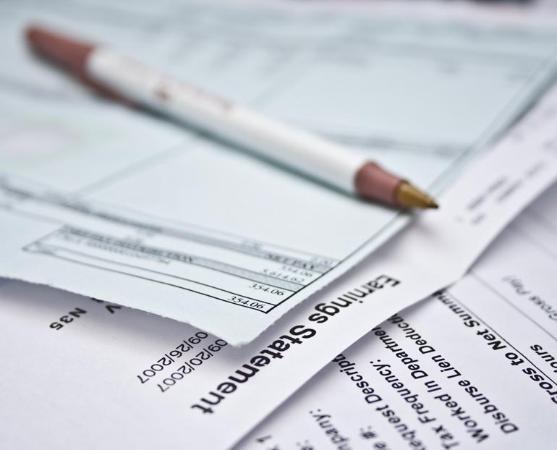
dist the pen tip located at (414, 197) to point (466, 48): 0.11 m.
estimated 3D distance, point (179, 56) to the pen located at (226, 121): 0.07 m.
camera depth of the pen tip: 0.23 m.
the pen or point (179, 56) farther away: Point (179, 56).
point (442, 181) distance from lens: 0.25 m.
farther from viewpoint point (466, 48) vs point (324, 360): Point (466, 48).
d(point (442, 181), point (324, 360)): 0.07 m.
